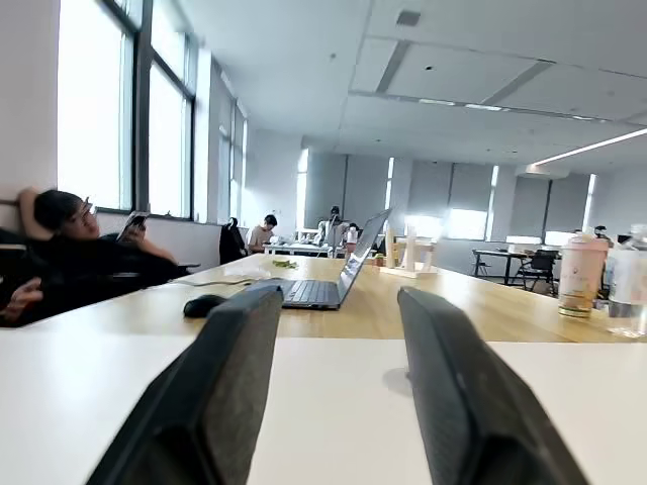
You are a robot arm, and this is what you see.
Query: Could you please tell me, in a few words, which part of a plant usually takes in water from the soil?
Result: The roots
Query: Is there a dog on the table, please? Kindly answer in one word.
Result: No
Query: How far is the point at 76,205 from where the picture was taken? (in cm)
Result: 102.0
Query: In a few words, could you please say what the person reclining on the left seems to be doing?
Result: Looking at a phone
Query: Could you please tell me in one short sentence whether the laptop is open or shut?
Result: The laptop is open.
Query: How far is the spot located at 579,275 from me, looking through this camera? (in cm)
Result: 62.1
